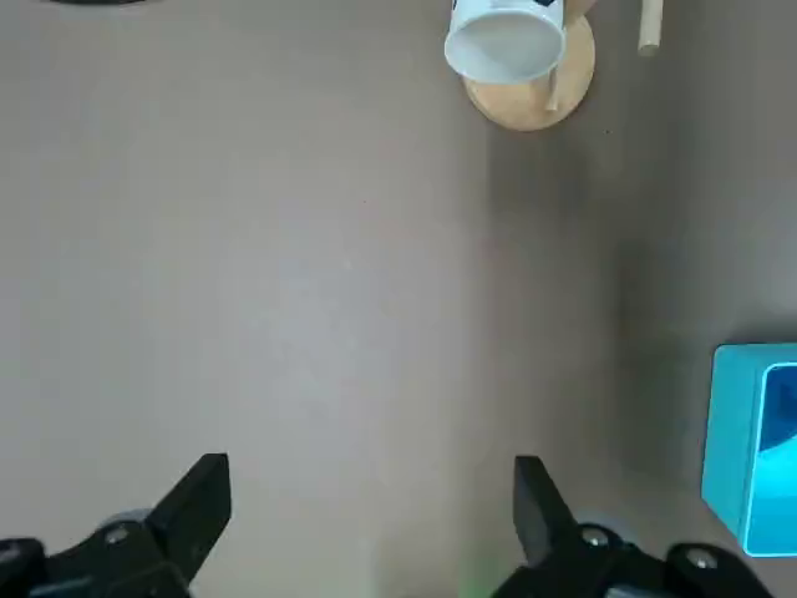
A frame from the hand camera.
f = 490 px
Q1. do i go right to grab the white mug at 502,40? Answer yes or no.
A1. Yes

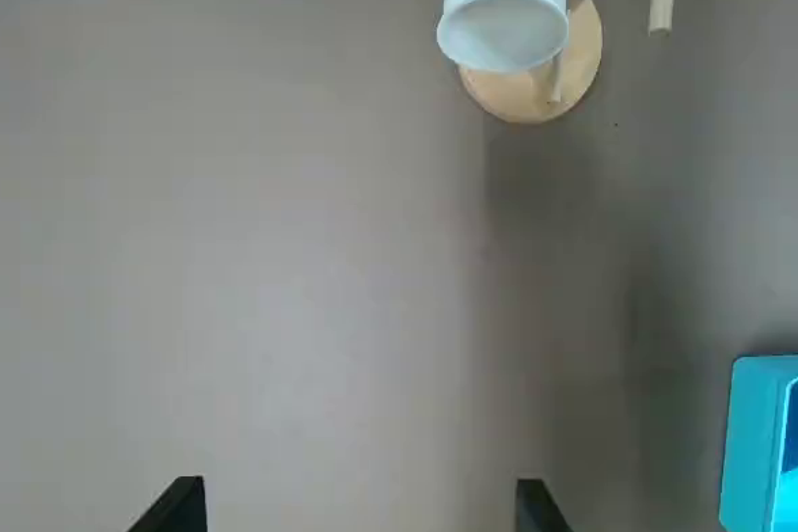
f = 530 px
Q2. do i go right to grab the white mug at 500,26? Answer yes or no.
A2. Yes

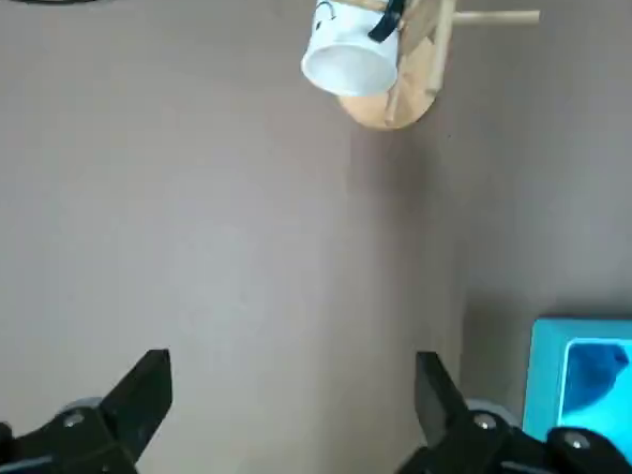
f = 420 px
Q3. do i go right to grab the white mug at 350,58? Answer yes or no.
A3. Yes

